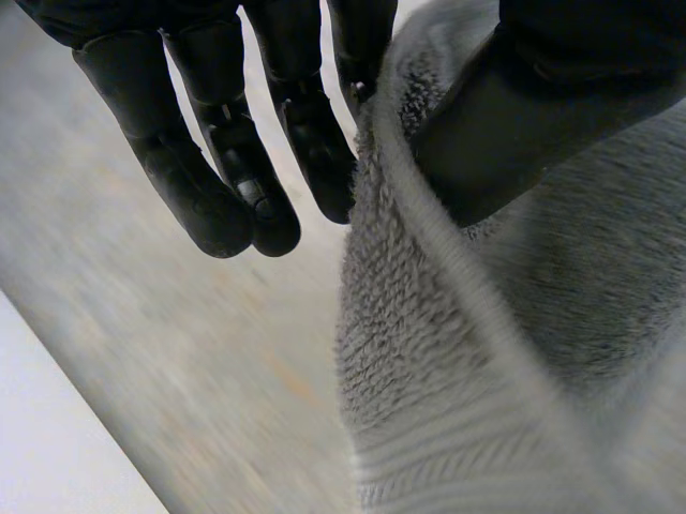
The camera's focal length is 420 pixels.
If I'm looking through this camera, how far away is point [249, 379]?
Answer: 56.3 centimeters
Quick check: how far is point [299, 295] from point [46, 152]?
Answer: 53.2 centimeters
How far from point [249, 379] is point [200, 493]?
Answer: 14.9 centimeters
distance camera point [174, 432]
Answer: 56.0 centimeters
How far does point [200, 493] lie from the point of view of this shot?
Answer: 52.7 centimeters
